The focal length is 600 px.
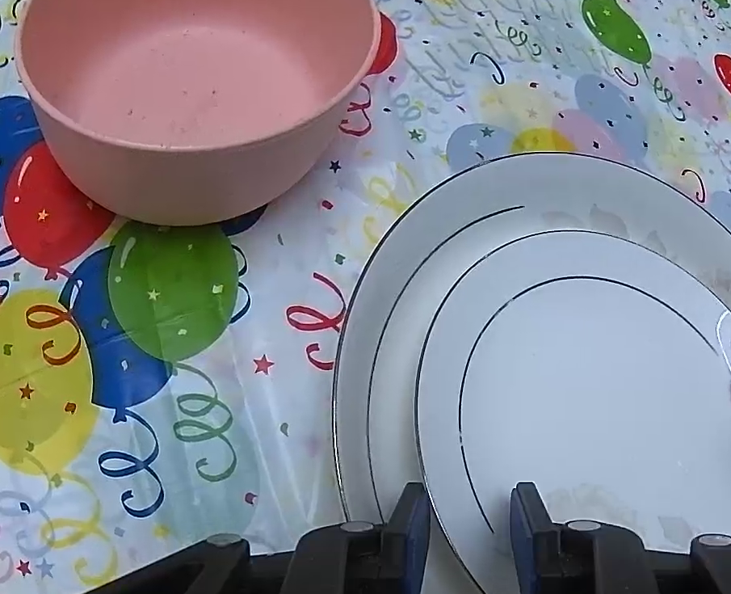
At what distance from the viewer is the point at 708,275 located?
0.709ft

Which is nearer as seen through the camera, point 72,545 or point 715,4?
point 72,545

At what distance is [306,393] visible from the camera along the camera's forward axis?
188 mm

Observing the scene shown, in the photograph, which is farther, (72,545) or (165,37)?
(165,37)

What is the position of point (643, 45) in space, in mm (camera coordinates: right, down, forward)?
(159, -155, 313)

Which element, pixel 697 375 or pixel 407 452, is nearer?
pixel 407 452

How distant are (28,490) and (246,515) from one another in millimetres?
69

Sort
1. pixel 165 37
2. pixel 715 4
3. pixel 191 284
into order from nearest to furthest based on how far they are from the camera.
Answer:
pixel 191 284 → pixel 165 37 → pixel 715 4

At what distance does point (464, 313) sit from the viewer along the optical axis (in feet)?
0.60

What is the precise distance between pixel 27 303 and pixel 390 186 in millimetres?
136

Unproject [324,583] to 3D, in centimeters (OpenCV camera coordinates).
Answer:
(-0.7, 4.1, 8.0)

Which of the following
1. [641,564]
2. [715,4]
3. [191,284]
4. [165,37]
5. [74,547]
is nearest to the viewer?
[641,564]

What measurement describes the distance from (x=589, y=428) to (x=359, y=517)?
3.16 inches

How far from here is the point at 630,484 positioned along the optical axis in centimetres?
17.5

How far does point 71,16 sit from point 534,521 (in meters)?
0.21

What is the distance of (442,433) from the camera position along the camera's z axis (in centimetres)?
16.6

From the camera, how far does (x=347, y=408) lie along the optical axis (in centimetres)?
16.3

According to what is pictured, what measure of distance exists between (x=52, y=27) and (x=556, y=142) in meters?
0.21

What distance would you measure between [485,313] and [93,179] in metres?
0.13

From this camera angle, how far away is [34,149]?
0.19m

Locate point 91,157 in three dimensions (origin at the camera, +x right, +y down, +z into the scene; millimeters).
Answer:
(-77, -39, 152)

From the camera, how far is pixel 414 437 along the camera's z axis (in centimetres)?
16.5

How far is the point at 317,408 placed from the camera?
0.19 meters
